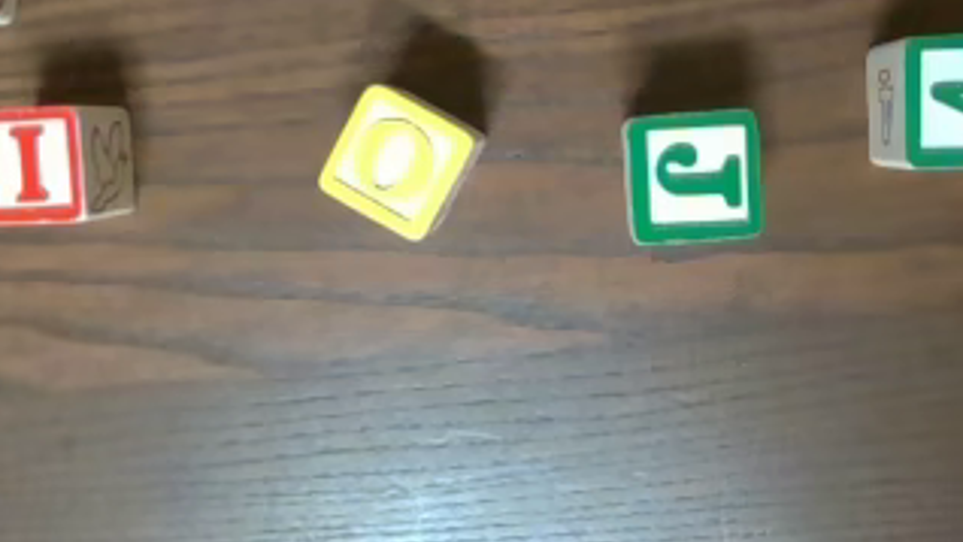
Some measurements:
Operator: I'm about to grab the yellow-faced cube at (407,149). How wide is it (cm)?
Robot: 3.1cm
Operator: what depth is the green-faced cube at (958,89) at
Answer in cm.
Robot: 22.1cm
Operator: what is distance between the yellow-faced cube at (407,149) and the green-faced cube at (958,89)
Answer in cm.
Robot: 12.7cm
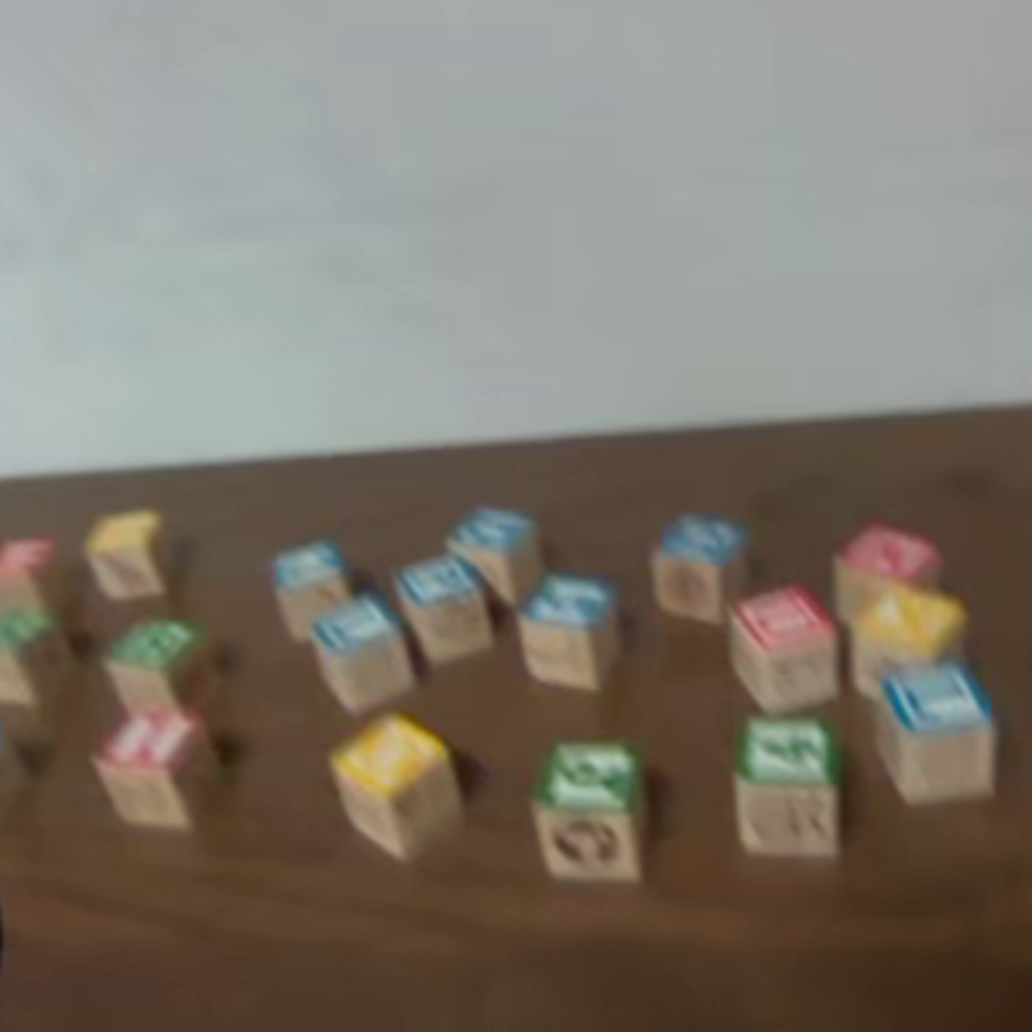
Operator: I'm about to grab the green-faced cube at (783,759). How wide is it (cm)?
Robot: 3.0cm
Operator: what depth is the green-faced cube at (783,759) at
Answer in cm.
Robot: 35.3cm
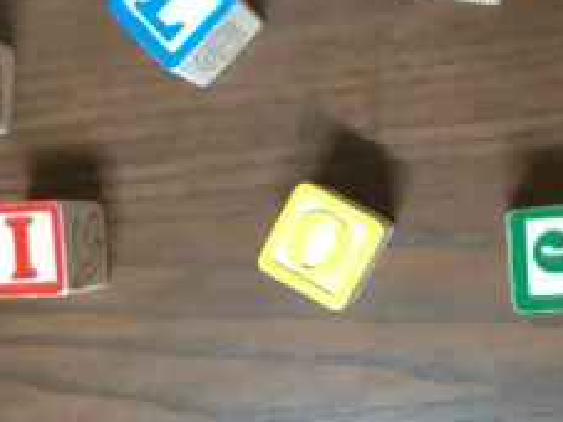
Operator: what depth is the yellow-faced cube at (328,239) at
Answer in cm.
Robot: 24.0cm
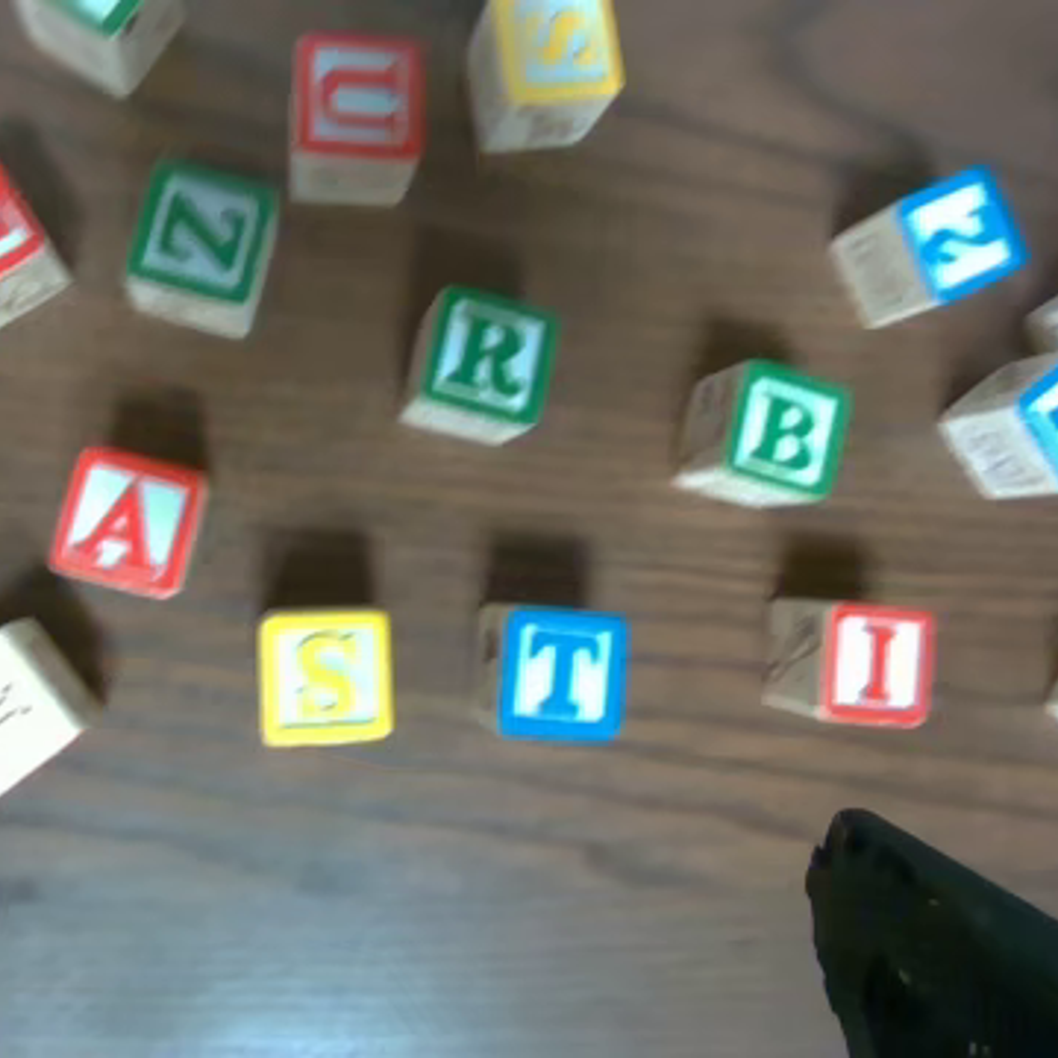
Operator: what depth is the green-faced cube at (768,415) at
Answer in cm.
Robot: 24.2cm
